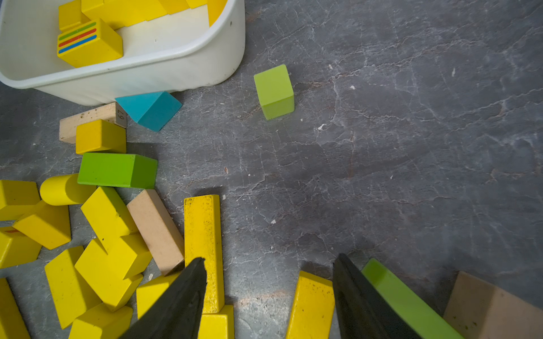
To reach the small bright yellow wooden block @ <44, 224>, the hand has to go left.
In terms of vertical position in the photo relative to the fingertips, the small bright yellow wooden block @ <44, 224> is further up.
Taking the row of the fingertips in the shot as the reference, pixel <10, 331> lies below it.
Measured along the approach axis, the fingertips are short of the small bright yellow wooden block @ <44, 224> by 8.0 cm.
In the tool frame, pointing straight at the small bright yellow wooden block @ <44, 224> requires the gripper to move down.
